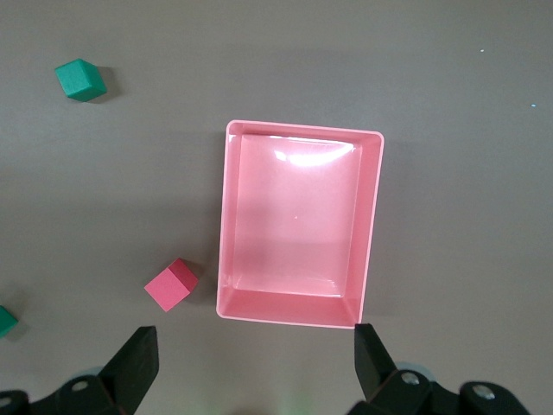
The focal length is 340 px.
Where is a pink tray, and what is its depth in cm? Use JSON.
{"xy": [300, 186], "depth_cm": 61.0}
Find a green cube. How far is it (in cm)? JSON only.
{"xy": [81, 81], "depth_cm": 54.9}
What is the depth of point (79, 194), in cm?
62.7
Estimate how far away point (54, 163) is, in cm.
61.9
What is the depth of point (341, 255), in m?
0.628
